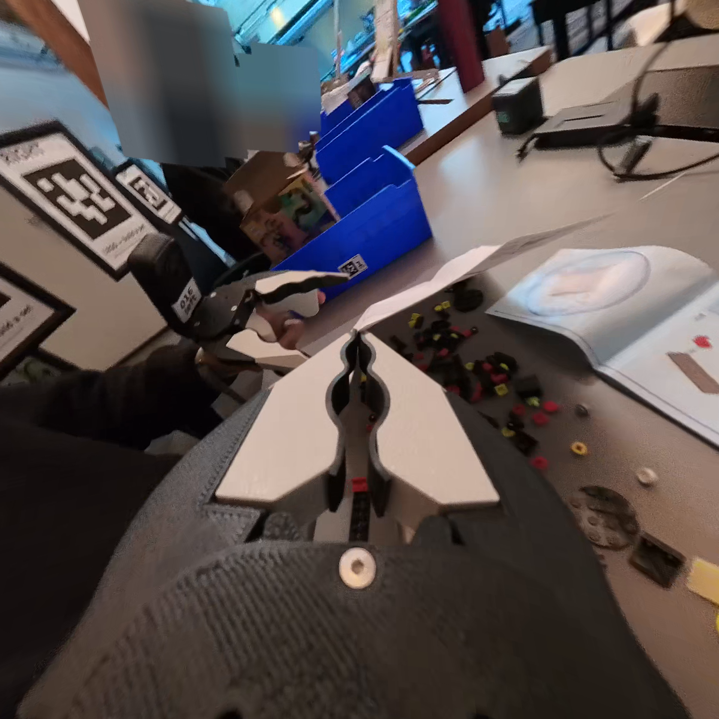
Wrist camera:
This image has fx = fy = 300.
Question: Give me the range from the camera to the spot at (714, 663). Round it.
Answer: 0.13 m

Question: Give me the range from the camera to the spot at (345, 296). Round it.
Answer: 0.50 m

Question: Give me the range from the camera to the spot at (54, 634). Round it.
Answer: 0.22 m

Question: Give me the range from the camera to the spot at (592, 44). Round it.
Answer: 1.79 m

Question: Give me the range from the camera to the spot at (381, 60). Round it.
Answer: 1.01 m

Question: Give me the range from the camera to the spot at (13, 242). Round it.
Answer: 3.08 m

